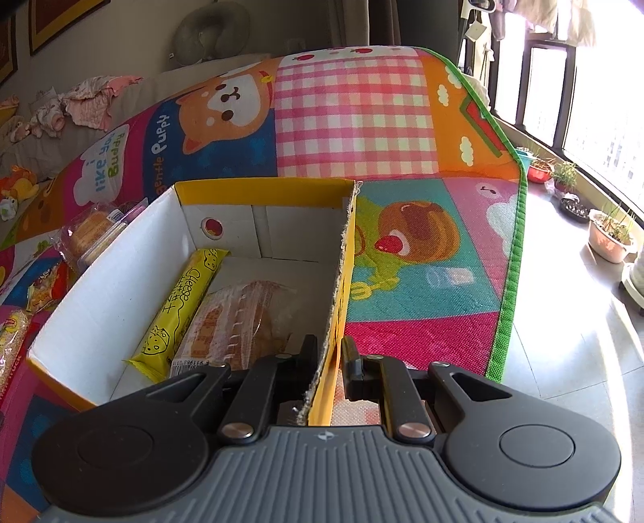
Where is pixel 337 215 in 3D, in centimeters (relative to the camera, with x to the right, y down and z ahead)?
(0.8, -4.3, 22.3)

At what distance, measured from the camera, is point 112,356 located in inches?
6.01

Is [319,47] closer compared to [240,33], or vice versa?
[240,33]

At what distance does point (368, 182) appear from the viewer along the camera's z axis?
34.1 centimetres

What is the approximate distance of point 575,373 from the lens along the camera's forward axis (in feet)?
2.28

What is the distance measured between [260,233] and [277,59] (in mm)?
322

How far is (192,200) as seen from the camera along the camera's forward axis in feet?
0.76

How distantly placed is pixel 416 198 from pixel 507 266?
0.13 m

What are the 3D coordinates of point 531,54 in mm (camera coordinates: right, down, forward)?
(1898, -2029, 1724)

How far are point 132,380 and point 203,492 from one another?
0.546 feet

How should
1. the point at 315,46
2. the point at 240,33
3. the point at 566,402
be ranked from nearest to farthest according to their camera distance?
the point at 566,402
the point at 240,33
the point at 315,46

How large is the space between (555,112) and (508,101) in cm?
76.8

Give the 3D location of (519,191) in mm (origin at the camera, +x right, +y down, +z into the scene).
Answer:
(240, -102, 311)

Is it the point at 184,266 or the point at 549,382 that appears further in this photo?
the point at 549,382

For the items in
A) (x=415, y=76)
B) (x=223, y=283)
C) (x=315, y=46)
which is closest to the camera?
(x=223, y=283)

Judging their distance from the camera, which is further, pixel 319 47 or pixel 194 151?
pixel 319 47

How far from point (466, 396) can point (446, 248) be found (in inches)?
8.57

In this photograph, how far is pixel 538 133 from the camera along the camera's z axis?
6.605 ft

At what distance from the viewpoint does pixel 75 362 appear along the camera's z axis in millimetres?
121

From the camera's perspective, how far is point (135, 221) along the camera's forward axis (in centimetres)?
17.2

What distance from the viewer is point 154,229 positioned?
0.19m

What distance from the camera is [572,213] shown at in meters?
1.31

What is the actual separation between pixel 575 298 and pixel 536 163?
4.105 feet
